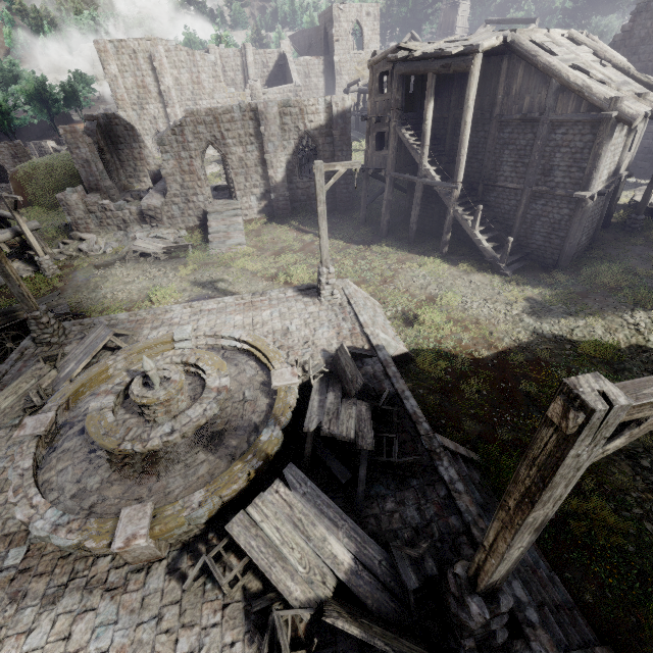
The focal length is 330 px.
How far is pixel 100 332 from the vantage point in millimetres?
10195

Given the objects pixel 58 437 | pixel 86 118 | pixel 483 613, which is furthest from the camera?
pixel 86 118

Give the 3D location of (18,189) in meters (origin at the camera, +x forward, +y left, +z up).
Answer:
(29.45, 27.75, 12.38)

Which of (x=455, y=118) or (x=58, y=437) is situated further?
(x=455, y=118)

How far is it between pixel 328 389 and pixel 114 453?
15.6ft

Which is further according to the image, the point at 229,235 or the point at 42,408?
the point at 229,235

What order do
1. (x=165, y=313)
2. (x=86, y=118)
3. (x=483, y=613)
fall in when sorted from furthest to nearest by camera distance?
(x=86, y=118) → (x=165, y=313) → (x=483, y=613)

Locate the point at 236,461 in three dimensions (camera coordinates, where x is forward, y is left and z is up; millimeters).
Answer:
(6430, 1778, -2662)

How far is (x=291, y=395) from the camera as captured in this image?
25.5 ft

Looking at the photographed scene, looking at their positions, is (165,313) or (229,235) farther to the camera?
(229,235)

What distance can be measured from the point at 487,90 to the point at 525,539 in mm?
19594

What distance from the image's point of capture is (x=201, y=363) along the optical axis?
8391 mm

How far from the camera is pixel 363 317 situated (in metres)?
11.4

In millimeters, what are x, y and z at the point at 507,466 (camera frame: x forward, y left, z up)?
(7777, -4314, -3342)

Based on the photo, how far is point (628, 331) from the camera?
12055 millimetres

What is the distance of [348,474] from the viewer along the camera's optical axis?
661cm

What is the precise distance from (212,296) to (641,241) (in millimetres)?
22160

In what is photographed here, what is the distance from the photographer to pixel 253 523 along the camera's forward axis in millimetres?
5445

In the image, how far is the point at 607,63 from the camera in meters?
15.3

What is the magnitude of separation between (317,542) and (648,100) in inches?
804

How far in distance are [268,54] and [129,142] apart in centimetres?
2543

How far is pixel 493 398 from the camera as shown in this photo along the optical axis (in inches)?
401

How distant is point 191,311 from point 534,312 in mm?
14006
